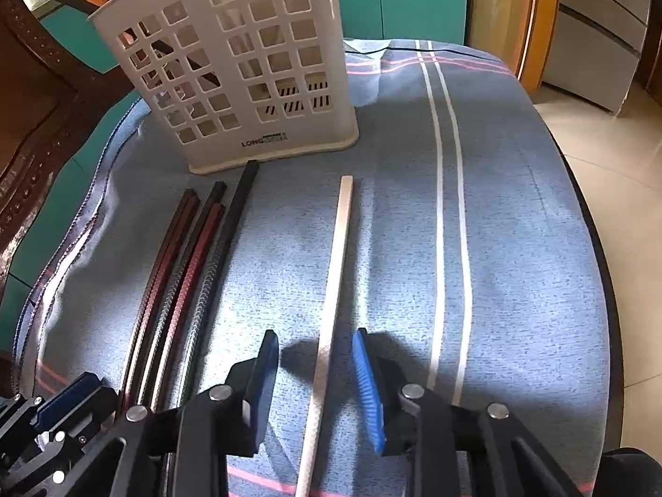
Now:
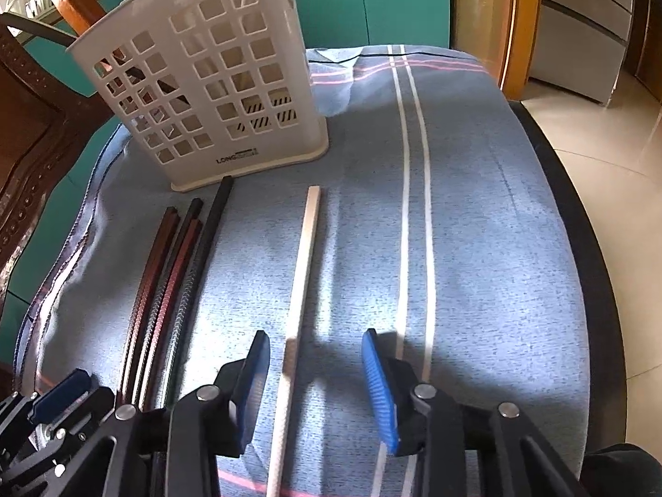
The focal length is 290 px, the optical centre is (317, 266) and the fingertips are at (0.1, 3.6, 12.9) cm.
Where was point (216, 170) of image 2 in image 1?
[240, 154]
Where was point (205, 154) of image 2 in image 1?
[230, 136]
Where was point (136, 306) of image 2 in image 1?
[146, 293]
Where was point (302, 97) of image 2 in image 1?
[338, 83]
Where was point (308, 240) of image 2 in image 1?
[343, 231]
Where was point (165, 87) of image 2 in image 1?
[193, 63]
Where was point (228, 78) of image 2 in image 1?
[264, 57]
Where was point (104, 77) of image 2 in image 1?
[128, 49]
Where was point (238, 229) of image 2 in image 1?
[264, 216]
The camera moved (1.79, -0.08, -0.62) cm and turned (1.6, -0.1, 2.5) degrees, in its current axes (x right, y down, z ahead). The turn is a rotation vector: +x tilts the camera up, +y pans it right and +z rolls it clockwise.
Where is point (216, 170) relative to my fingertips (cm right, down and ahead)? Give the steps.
Same point in image 1: (240, 154)
Lens distortion: too large to triangulate
Estimated depth ≈ 20.4 cm
Right of the camera ≈ -7.8 cm
Down from the camera ≈ -7.3 cm
From the fingertips = (right, down, depth) - fingertips = (-7.8, -7.3, 20.4) - (0.1, 3.6, 12.9) = (-7.9, -10.9, 7.5) cm
Between the fingers? no
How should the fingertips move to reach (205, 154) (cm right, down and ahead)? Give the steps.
Same point in image 1: (230, 136)
Lens distortion: too large to triangulate
Estimated depth ≈ 19.0 cm
Right of the camera ≈ -8.2 cm
Down from the camera ≈ -8.2 cm
From the fingertips = (right, down, depth) - fingertips = (-8.2, -8.2, 19.0) - (0.1, 3.6, 12.9) = (-8.3, -11.8, 6.1) cm
Between the fingers? no
